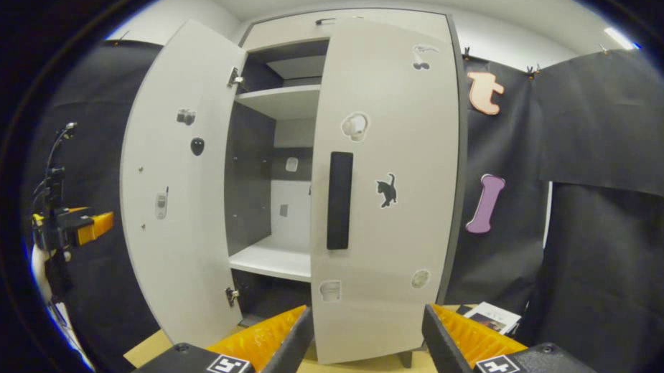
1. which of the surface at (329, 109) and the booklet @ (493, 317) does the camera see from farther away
The booklet @ (493, 317)
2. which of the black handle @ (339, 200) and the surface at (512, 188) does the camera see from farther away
The surface at (512, 188)
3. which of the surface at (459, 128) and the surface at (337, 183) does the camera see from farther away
The surface at (459, 128)
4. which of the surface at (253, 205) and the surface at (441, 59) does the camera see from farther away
The surface at (253, 205)
